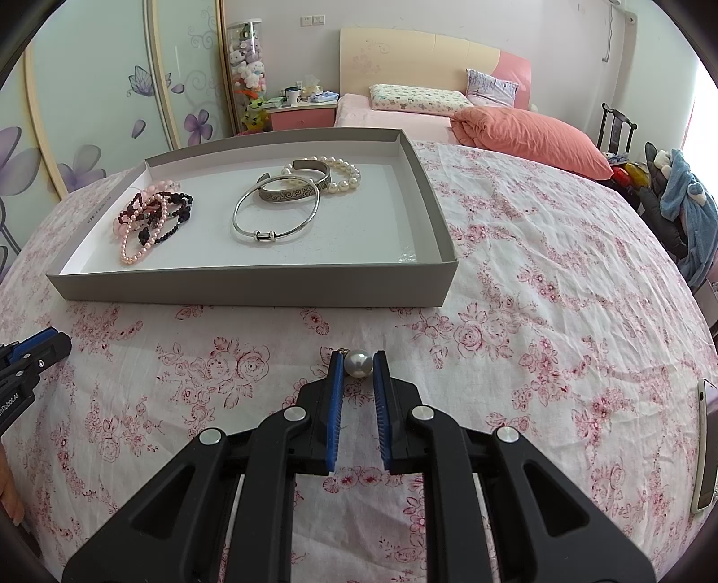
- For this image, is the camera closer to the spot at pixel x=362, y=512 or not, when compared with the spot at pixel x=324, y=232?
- yes
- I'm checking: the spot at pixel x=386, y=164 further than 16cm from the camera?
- yes
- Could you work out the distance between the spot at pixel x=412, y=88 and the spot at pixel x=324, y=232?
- 189cm
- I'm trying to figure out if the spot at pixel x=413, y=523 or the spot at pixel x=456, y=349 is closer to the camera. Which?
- the spot at pixel x=413, y=523
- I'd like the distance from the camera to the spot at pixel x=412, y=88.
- 148cm
